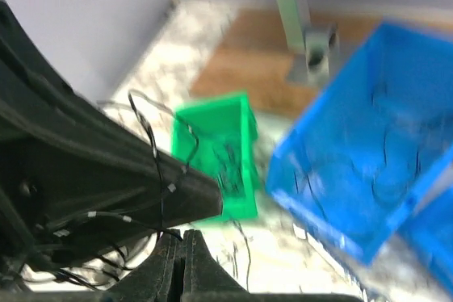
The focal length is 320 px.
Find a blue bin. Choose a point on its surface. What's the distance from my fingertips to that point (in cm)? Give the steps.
Where the fingertips would meet: at (184, 237), depth ≈ 14.9 cm
Blue bin: at (358, 161), depth ≈ 43.1 cm
Ahead = object depth - fingertip depth = 43.1 - 14.9 = 28.2 cm
Right of the fingertips ≈ 22.5 cm
Down from the fingertips ≈ -6.6 cm
Distance = √(ahead² + right² + down²) = √(28.2² + 22.5² + (-6.6)²) = 36.7 cm
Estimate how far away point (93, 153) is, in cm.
11.5
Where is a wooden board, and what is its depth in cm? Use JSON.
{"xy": [252, 60], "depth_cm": 57.8}
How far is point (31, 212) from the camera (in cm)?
12.4
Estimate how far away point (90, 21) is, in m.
0.66
